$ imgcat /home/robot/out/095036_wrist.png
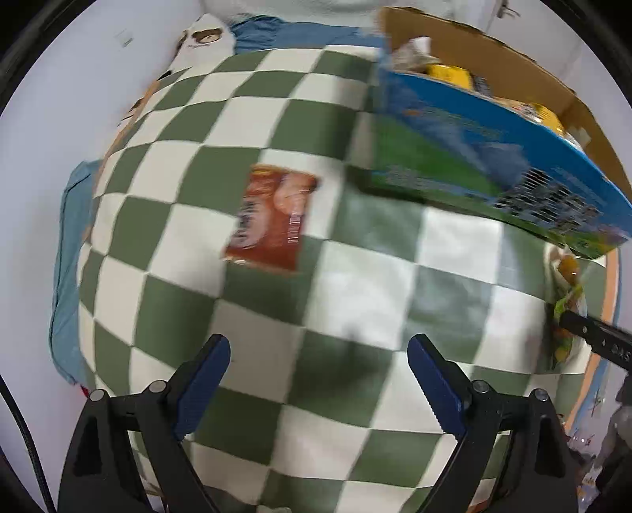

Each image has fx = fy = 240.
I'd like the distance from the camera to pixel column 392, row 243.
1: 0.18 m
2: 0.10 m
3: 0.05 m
1
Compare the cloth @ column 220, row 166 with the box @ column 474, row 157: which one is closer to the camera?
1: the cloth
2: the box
2
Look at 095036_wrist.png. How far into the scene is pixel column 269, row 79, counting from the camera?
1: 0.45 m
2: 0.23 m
2
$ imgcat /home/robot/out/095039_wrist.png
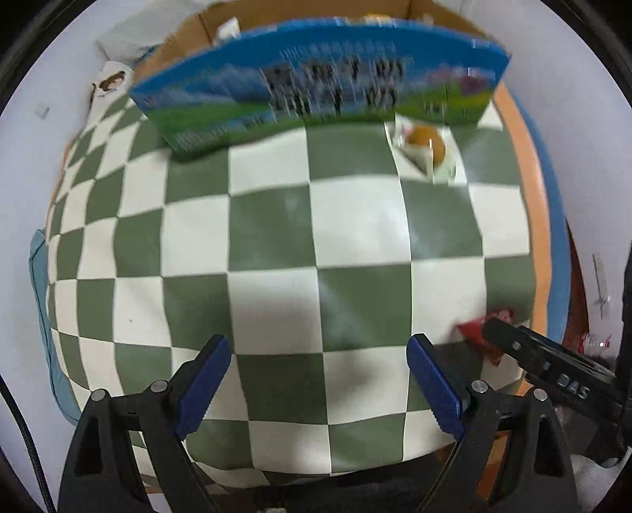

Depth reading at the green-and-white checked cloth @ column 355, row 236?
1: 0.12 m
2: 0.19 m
2
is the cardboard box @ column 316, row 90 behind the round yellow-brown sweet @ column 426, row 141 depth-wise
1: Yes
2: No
2
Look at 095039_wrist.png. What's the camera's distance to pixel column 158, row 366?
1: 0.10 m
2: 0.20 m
2
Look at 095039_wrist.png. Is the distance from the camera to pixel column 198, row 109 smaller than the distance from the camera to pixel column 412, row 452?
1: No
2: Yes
2
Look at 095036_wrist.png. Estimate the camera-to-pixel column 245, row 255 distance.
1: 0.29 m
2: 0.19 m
2
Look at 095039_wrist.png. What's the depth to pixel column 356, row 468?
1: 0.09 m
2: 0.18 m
2
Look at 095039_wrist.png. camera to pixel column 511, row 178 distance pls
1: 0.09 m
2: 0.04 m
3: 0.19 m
3
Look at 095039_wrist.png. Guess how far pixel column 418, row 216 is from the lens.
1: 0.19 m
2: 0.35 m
1
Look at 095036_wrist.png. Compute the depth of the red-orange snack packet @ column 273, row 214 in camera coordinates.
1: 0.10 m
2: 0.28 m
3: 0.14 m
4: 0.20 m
4
